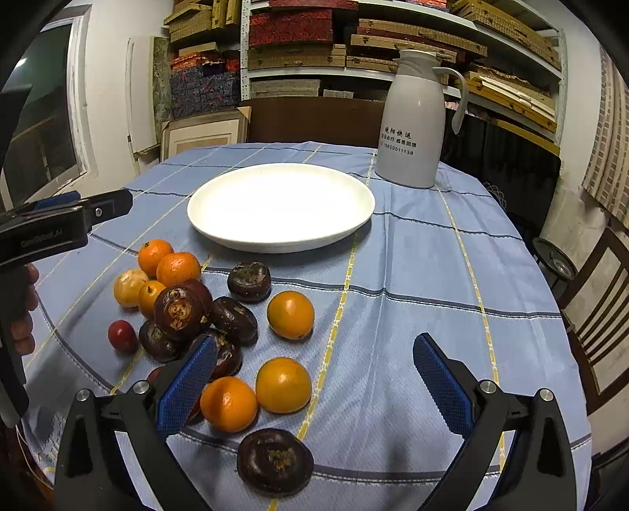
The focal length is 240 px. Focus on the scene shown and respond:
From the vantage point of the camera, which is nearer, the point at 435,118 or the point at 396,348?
the point at 396,348

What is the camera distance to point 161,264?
0.654 ft

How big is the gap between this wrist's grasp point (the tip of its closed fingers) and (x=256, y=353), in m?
0.073

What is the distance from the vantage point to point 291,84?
1.019m

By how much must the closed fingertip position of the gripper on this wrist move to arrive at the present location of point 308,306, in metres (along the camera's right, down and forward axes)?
(-0.007, -0.008, 0.051)

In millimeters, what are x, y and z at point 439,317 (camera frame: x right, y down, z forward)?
(116, 47, 204)

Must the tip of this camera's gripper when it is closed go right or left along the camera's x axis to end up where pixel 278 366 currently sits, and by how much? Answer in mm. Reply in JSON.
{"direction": "left", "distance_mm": 24}

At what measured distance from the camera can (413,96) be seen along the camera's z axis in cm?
34.4

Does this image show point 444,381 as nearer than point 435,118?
Yes

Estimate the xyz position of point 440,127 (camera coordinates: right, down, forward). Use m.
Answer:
(0.246, -0.278, 0.373)

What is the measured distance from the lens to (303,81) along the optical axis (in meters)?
1.004

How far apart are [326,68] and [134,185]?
1.051 metres

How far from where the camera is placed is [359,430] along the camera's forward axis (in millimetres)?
131

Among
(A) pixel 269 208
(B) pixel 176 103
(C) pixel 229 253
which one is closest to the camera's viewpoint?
(C) pixel 229 253

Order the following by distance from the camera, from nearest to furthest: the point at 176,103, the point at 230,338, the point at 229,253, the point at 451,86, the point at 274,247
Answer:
the point at 230,338 → the point at 274,247 → the point at 229,253 → the point at 451,86 → the point at 176,103

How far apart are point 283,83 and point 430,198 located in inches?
44.40

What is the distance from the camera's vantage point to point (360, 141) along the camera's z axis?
110.9 centimetres

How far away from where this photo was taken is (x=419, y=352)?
10.3 cm

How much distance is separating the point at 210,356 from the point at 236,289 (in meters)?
0.112

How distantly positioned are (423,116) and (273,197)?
1.053 feet

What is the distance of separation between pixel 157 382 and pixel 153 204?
43.2 centimetres

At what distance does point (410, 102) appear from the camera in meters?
0.352

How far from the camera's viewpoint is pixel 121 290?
179 millimetres

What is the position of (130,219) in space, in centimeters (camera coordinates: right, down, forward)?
(-33.4, -8.6, 33.5)

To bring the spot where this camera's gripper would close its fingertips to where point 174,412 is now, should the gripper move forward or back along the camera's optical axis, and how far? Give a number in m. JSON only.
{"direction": "back", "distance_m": 0.068}

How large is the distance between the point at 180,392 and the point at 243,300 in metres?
0.144

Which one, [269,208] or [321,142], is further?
[321,142]
